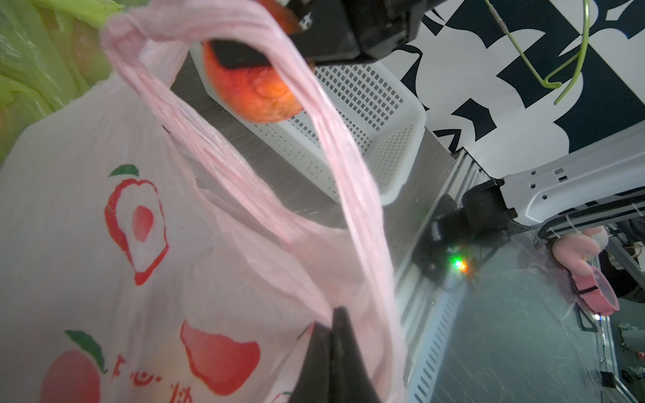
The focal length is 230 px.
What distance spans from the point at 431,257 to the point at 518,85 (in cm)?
42.9

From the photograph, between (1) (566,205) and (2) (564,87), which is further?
(2) (564,87)

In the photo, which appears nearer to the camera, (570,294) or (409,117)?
(409,117)

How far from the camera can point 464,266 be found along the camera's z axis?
0.44 metres

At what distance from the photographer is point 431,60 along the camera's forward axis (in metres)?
0.59

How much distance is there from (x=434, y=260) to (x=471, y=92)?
42.4 centimetres

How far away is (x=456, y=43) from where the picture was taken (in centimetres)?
54.0

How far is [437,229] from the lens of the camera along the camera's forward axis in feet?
1.43

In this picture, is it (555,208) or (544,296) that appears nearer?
(555,208)

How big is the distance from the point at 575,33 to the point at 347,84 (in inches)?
17.21

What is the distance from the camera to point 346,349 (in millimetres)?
70

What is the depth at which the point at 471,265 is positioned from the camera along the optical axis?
0.46 m

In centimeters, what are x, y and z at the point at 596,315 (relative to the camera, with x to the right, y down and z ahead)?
(69.8, 29.8, 58.6)

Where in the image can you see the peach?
[258,92]

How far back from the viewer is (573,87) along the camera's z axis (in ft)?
1.52

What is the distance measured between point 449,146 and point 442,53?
0.24 meters

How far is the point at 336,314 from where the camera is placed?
8.7 centimetres

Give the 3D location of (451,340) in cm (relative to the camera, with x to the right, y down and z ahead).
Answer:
(20.1, 22.4, 36.7)
